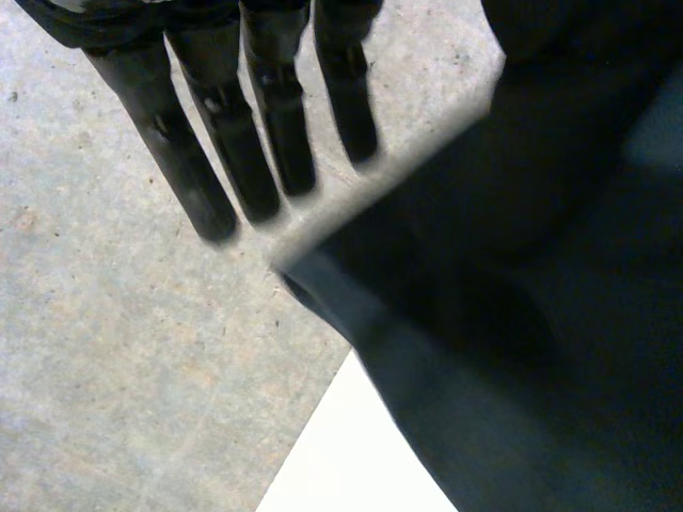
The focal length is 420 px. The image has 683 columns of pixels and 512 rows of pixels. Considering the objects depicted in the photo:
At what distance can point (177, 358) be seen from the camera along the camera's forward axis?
0.511m

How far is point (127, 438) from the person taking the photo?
50.5 centimetres

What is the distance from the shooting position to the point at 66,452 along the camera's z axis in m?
0.494

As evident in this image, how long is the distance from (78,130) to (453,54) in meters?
0.474

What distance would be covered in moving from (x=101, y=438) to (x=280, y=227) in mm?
333

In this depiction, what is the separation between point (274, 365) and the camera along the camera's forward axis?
0.531 metres

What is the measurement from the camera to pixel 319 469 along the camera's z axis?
1.358 ft

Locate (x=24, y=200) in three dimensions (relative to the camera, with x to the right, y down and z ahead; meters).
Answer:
(-0.365, -0.068, 0.475)

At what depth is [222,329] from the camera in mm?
518

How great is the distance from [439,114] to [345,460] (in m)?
0.432

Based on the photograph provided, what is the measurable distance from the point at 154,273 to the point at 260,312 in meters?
0.136

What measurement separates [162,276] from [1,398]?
22.7 cm

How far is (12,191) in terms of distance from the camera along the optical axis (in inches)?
18.61

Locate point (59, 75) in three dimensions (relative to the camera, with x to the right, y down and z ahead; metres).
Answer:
(-0.325, -0.212, 0.476)

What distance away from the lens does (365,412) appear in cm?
38.9

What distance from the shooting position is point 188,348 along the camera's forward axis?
512 mm

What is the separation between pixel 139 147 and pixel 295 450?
41.6 cm

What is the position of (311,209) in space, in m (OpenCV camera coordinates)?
(-0.040, -0.063, 0.531)
